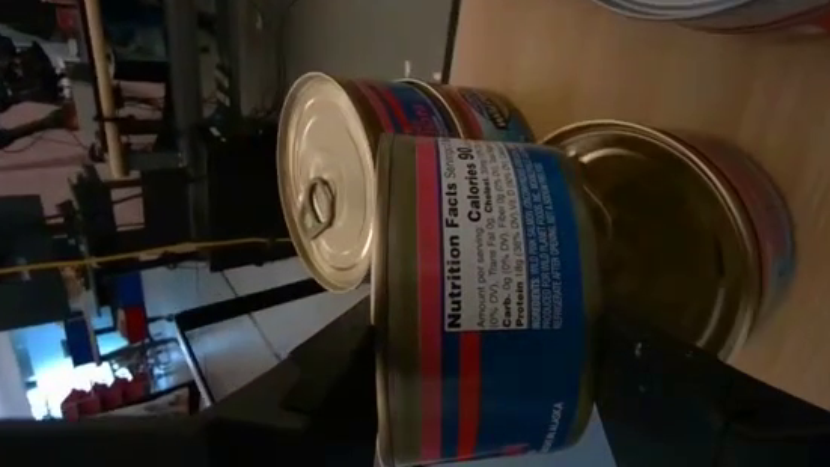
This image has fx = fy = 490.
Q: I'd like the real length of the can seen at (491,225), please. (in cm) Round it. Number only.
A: 7
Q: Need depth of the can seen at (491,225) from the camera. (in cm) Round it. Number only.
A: 9
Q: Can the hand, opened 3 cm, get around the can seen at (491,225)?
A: No.
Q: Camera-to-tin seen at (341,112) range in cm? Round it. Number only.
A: 17
